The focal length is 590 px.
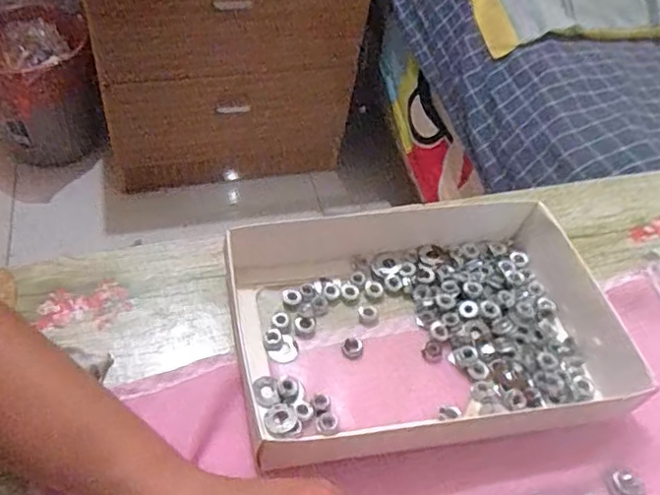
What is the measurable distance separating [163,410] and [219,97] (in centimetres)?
68.8

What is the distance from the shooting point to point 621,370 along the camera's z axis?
0.349 metres

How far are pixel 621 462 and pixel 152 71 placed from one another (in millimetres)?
772

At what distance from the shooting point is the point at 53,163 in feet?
3.157

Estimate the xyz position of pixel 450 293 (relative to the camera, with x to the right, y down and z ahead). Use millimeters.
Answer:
(74, 29, 383)

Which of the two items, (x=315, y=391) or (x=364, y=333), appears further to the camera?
(x=364, y=333)

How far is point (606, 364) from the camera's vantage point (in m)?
0.355

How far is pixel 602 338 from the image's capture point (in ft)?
1.181

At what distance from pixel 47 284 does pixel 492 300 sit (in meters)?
0.282

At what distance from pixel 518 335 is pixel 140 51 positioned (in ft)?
2.315

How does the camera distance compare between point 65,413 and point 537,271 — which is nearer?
point 65,413

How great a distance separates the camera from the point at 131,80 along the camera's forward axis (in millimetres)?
853

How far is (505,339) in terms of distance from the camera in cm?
36.6

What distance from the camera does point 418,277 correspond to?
39.0cm

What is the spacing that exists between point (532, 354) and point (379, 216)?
122 millimetres

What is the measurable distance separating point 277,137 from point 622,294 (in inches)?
26.21

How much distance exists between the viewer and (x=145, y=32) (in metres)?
0.836

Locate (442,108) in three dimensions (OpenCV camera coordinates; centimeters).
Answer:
(14.8, -18.7, 81.4)

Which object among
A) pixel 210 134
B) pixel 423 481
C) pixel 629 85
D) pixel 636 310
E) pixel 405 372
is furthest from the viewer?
pixel 210 134

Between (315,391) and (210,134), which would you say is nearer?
(315,391)

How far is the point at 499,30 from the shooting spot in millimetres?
779

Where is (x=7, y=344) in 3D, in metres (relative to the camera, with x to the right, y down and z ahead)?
(-0.159, 0.048, 0.271)

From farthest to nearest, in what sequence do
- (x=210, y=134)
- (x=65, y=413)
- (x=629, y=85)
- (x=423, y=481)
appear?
(x=210, y=134)
(x=629, y=85)
(x=423, y=481)
(x=65, y=413)
